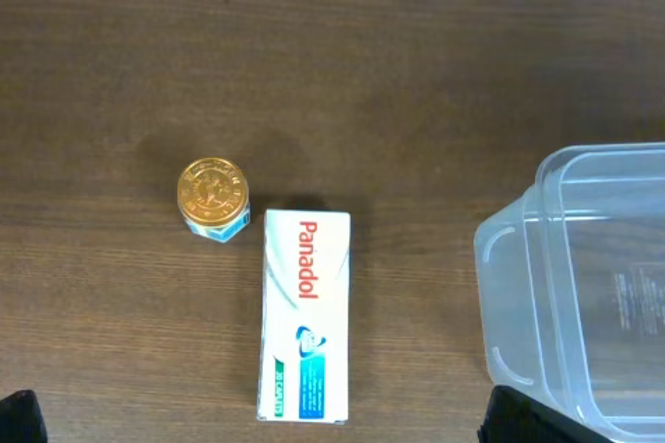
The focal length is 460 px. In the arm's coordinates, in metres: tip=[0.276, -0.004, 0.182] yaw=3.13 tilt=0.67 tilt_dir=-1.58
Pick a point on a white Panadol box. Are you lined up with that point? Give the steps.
White Panadol box: pixel (302, 391)
Where the gripper would land if lowered straight down: (266, 374)
Error right in the picture ~ 0.020 m
Error up in the picture ~ -0.009 m
Picture right, in the arm's axes = (cos(yaw), sin(yaw)) = (cos(3.13), sin(3.13)) = (-1.000, 0.012)
Picture up, in the arm's axes = (-sin(yaw), cos(yaw)) = (-0.012, -1.000)
Move = error right * picture right + error up * picture up = 0.020 * (-1.000, 0.012) + (-0.009) * (-0.012, -1.000) = (-0.020, 0.009) m
New position = tip + move = (0.276, -0.004) + (-0.020, 0.009) = (0.256, 0.005) m
Distance to move = sqrt((-0.020)**2 + 0.009**2) = 0.022 m
Lined up (within 0.02 m)? 0.022 >= 0.02, so no
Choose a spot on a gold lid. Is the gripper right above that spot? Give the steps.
Gold lid: pixel (213, 187)
Where the gripper would land if lowered straight down: (266, 374)
Error right in the picture ~ -0.030 m
Error up in the picture ~ 0.101 m
Picture right, in the arm's axes = (cos(yaw), sin(yaw)) = (cos(3.13), sin(3.13)) = (-1.000, 0.012)
Picture up, in the arm's axes = (-sin(yaw), cos(yaw)) = (-0.012, -1.000)
Move = error right * picture right + error up * picture up = -0.030 * (-1.000, 0.012) + 0.101 * (-0.012, -1.000) = (0.029, -0.101) m
New position = tip + move = (0.276, -0.004) + (0.029, -0.101) = (0.305, -0.105) m
Distance to move = sqrt(0.029**2 + (-0.101)**2) = 0.105 m
Lined up (within 0.02 m)? 0.105 >= 0.02, so no
